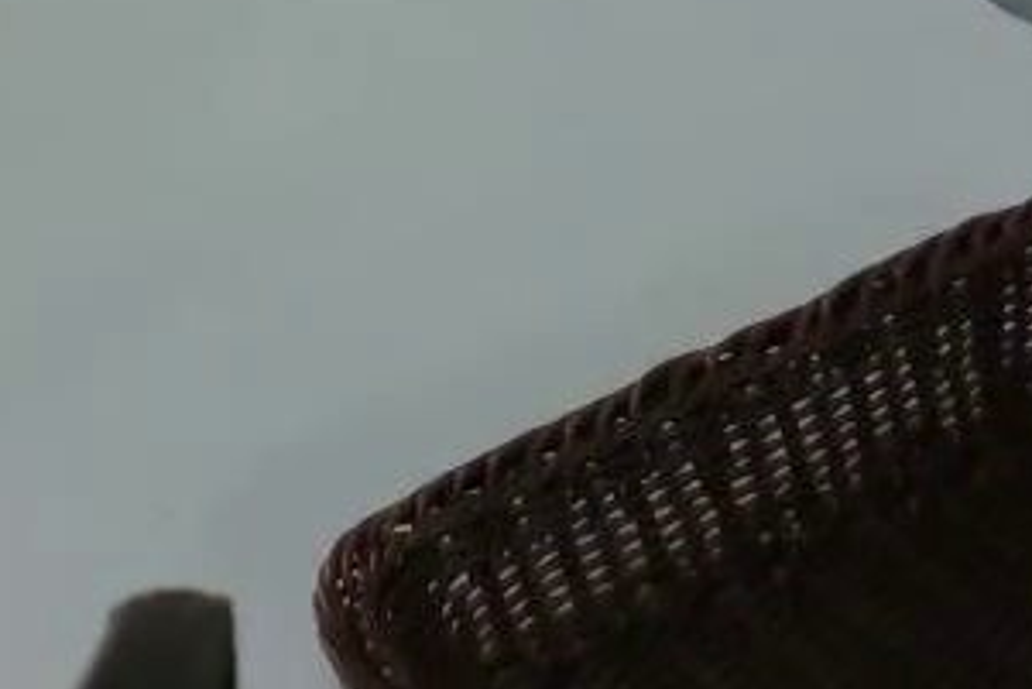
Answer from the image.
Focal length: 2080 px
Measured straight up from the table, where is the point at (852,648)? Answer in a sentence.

It's 1.5 cm up.

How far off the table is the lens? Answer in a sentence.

It's 48.3 cm up.

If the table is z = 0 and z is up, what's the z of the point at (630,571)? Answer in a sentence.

Its height is 2.6 cm.

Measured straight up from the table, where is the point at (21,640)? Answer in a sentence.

Its height is 0.0 cm.

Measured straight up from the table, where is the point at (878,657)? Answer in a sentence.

Its height is 1.5 cm.

